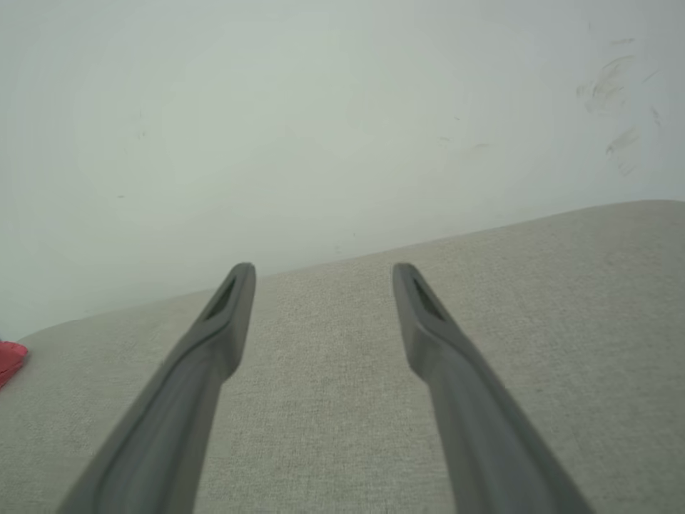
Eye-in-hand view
Question: depth of point (331, 185)
(Unit: millimetres) A rough figure will do. Format: JSON
Answer: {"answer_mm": 611}

Question: Quick one: depth of point (500, 213)? (Unit: millimetres) A rough figure will do. Format: JSON
Answer: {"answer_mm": 613}

Question: Taking 1000 millimeters as the threshold, is point (64, 245) beyond it from the camera? Format: JSON
Answer: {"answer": false}

Question: Say which is more distant from the camera: point (390, 343) or point (453, 167). Format: JSON
Answer: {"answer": "point (453, 167)"}

Question: need distance point (500, 213) to point (331, 185)
(Unit: millimetres) A rough figure will do. Format: JSON
Answer: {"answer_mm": 296}

Question: How far does the camera sit from point (203, 95)? (Unit: millimetres) A rough figure will do. Format: JSON
Answer: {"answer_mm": 555}

Question: How far away from the viewer does point (475, 387) sit? (Unit: millimetres) A rough figure will do. Format: JSON
Answer: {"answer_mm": 69}

